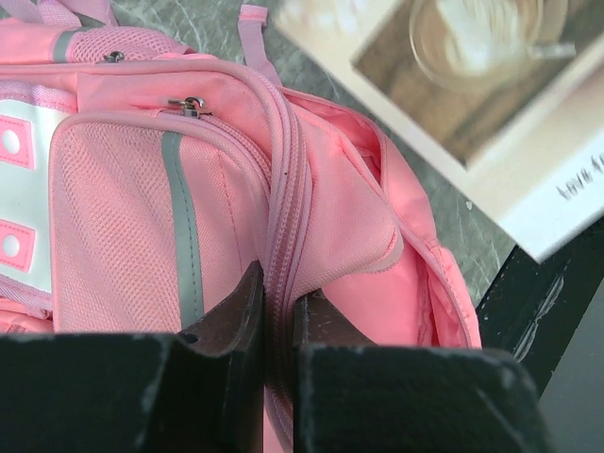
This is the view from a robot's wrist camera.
* **range to point [582, 30] (millimetres):** 179
* **closer: point [598, 269] or point [222, 276]:** point [222, 276]
* **lens-to-point [554, 302] distance (millimetres):** 410
* **d(point [598, 269], point [177, 24]) (millimetres):** 529
